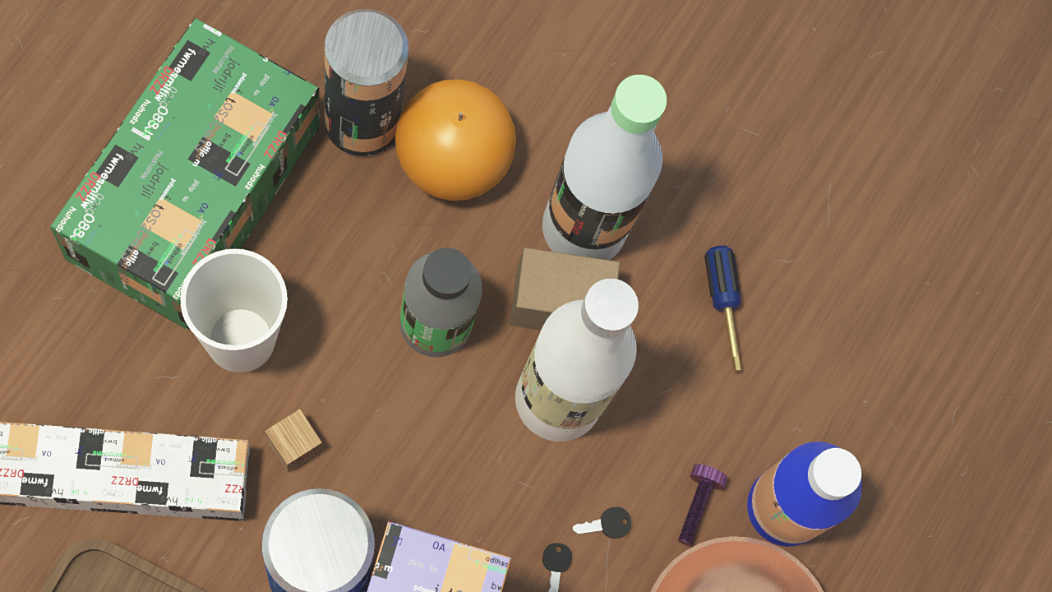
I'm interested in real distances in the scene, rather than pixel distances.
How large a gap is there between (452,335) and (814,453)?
0.804 ft

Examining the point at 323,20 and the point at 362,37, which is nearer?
the point at 362,37

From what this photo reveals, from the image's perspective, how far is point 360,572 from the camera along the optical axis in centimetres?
104.3

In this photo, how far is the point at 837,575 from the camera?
1.198 m

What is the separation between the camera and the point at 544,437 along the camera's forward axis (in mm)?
1198

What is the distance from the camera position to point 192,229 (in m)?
1.141

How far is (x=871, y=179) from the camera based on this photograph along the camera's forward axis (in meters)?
1.283

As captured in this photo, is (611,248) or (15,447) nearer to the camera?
(15,447)

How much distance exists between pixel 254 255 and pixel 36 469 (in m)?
0.193

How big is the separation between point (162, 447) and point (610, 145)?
0.345m

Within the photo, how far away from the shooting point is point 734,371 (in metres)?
1.219

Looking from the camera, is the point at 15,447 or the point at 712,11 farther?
the point at 712,11

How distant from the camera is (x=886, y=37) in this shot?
4.321 feet

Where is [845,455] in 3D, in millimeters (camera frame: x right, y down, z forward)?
(196, 98, 1091)

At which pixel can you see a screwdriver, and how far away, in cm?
(725, 292), 122.5 cm

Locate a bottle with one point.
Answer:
[579,363]

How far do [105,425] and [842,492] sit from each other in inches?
18.88

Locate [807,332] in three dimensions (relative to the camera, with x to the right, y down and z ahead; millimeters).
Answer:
(197, 26, 1245)

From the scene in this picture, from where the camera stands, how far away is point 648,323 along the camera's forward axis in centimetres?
123.4
